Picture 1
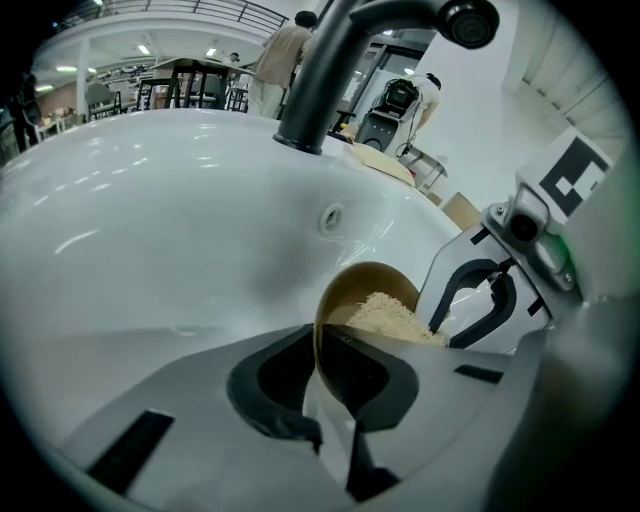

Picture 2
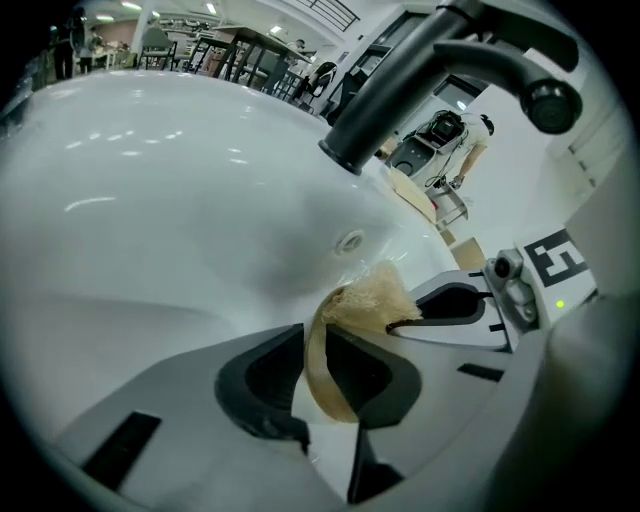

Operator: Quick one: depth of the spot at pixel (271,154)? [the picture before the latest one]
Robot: The camera is 88 millimetres from the spot at pixel (271,154).
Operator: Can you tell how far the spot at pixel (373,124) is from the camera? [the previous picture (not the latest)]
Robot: 1104 millimetres from the camera.
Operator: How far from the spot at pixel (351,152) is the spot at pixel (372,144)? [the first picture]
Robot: It comes to 1423 millimetres.
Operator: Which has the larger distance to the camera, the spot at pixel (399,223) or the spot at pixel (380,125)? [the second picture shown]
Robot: The spot at pixel (399,223), it's more distant.
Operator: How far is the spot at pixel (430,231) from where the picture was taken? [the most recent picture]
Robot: The depth is 249 millimetres.
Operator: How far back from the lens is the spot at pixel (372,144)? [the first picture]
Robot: It's about 1210 millimetres away.
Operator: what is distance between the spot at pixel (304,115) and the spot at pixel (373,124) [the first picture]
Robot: Around 1566 millimetres.
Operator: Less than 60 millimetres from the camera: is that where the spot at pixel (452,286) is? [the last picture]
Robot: no
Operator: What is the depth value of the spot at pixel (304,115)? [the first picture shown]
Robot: 91 millimetres, roughly.
